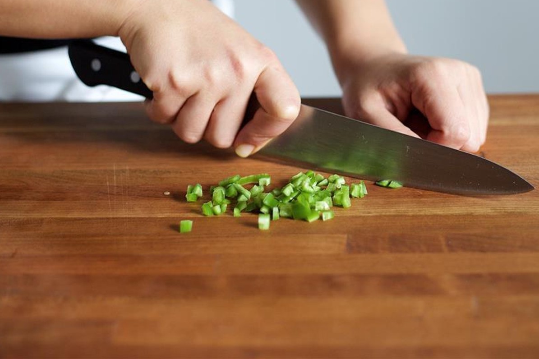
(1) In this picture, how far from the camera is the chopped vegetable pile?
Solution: 64.9 centimetres
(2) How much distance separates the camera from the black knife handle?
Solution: 72.1 centimetres
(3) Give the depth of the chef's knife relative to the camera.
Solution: 69.1 centimetres
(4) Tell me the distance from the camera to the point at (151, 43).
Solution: 67.1 centimetres
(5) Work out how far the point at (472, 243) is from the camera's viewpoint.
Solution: 60.3 centimetres
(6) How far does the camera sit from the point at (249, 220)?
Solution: 63.6 centimetres
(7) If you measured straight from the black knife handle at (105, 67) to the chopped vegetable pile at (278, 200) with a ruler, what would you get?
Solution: 16.1 centimetres
